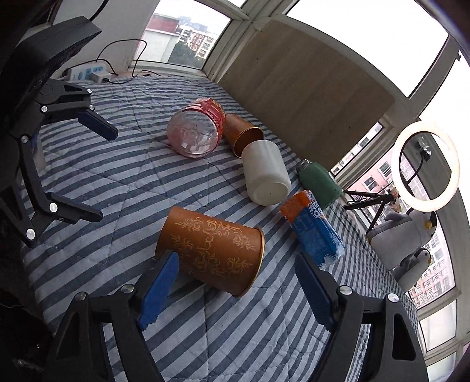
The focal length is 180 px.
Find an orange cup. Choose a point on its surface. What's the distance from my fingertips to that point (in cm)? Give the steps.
Where the fingertips would meet: pixel (237, 253), depth ≈ 12.9 cm
Orange cup: pixel (219, 252), depth ≈ 14.0 cm
Forward = object depth - fingertip depth = 14.0 - 12.9 = 1.1 cm
Right of the fingertips ≈ -1.4 cm
Down from the fingertips ≈ 0.2 cm
Total distance = √(forward² + right² + down²) = √(1.1² + (-1.4)² + 0.2²) = 1.8 cm
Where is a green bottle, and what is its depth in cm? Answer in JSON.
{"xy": [315, 179], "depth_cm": 39.7}
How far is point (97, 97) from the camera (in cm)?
25.2
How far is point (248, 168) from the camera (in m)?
0.293
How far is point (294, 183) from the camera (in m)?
0.419
